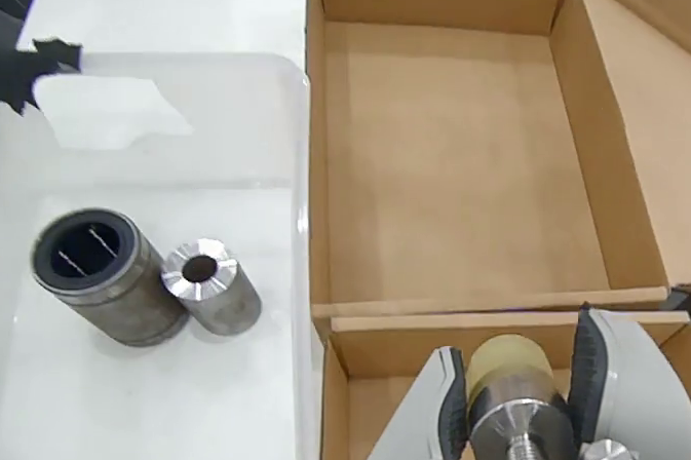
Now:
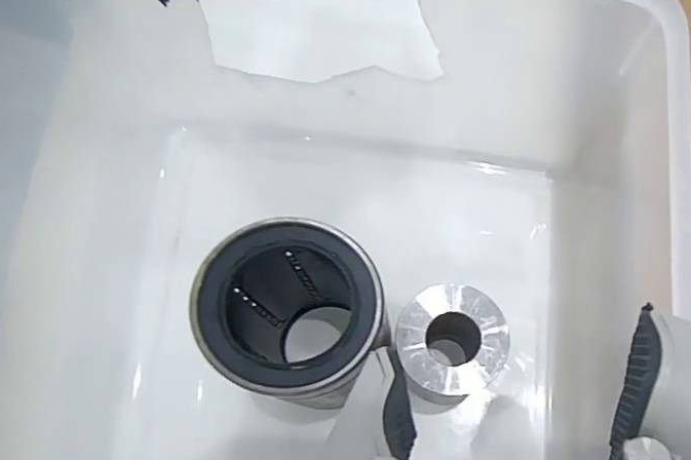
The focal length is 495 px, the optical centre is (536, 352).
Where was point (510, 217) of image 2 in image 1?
[275, 216]
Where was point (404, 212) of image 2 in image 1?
[198, 223]
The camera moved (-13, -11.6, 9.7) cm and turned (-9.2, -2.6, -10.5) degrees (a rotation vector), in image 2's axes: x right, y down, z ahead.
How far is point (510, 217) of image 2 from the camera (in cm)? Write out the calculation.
Match in image 1: (275, 216)
Lens distortion: small
Corrected for the turn = (275, 216) rotated by (9.2, 2.6, 10.5) degrees = (324, 84)
Disparity in x = 324 - 510 = -186 px
Pixels from centre = 324 - 536 = -212 px
Depth = (focal length · move right - pixels from centre · move ahead) / disparity = (495 · (-13) - (-212) · 9.7) / (-186) = (-6435 - (-2056.4)) / (-186) = -4378.6 / (-186) = 23.5 cm
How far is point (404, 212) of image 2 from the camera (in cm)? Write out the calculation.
Match in image 1: (198, 223)
Lens distortion: small
Corrected for the turn = (198, 223) rotated by (9.2, 2.6, 10.5) degrees = (246, 78)
Disparity in x = 246 - 404 = -158 px
Pixels from centre = 246 - 536 = -290 px
Depth = (focal length · move right - pixels from centre · move ahead) / disparity = (495 · (-13) - (-290) · 9.7) / (-158) = (-6435 - (-2813)) / (-158) = -3622 / (-158) = 22.9 cm
